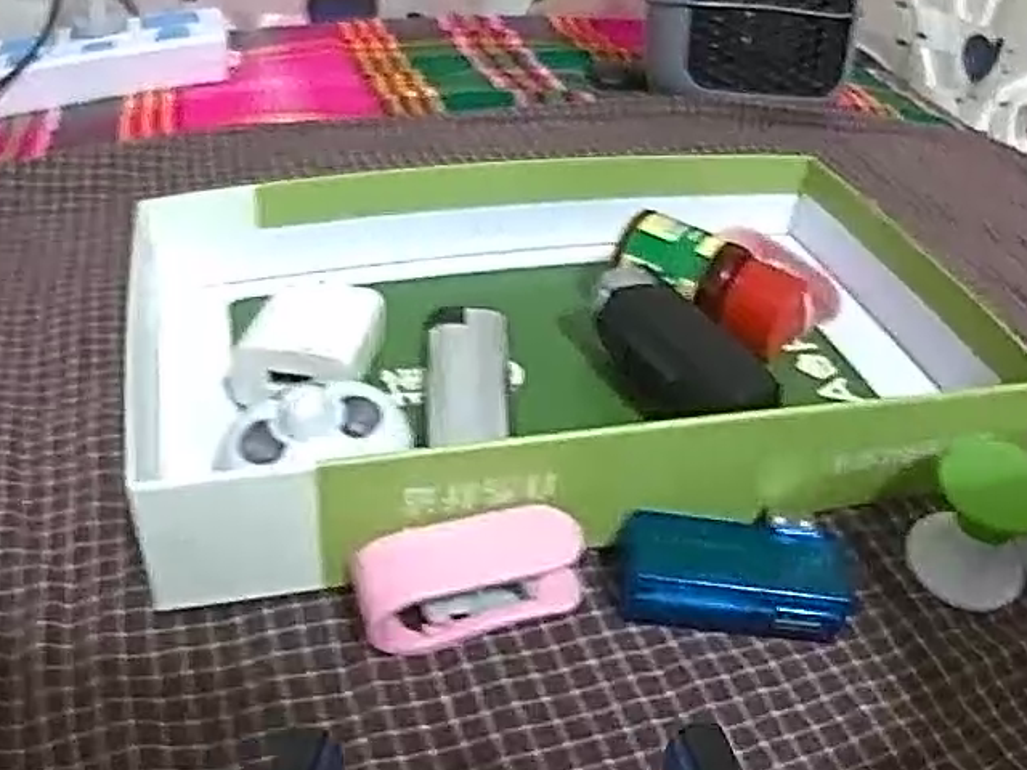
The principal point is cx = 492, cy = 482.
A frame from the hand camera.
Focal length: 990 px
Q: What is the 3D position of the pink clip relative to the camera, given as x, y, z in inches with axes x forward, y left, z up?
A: (7.8, 0.4, -0.7)
